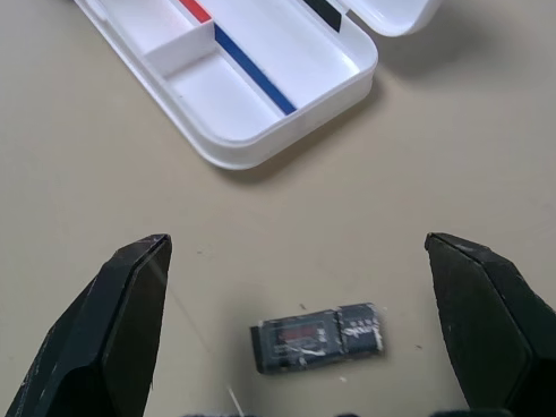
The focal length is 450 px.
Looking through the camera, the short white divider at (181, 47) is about 20.8 centimetres away.
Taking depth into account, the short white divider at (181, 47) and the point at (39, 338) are 13.9 centimetres apart.
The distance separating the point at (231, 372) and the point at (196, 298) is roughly 3.0 centimetres.
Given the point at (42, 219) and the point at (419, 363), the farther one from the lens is the point at (42, 219).
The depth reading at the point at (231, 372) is 15.4 centimetres.
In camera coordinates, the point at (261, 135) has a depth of 17.9 centimetres.
